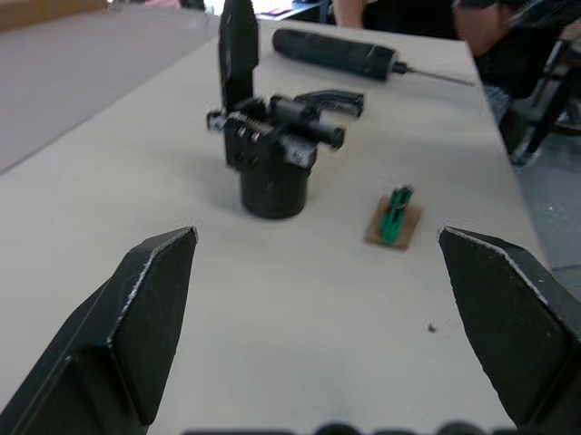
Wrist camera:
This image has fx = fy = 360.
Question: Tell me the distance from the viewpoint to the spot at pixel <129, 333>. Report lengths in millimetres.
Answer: 61 millimetres.

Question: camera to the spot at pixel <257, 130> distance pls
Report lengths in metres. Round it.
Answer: 0.21 metres.

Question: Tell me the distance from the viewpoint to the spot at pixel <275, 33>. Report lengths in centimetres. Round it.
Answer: 49 centimetres.

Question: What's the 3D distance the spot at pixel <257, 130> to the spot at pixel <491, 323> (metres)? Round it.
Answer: 0.16 metres.

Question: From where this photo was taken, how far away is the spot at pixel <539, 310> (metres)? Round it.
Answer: 0.06 metres.

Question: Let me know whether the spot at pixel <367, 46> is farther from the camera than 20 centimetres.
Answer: Yep.

